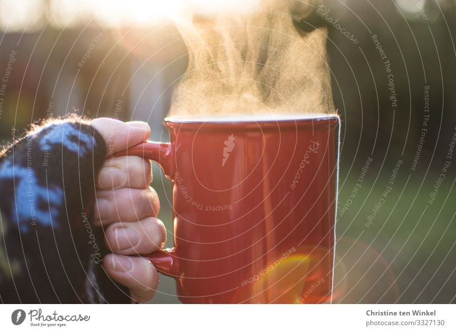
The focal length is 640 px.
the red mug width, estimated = 95 millimetres
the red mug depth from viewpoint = 322 millimetres
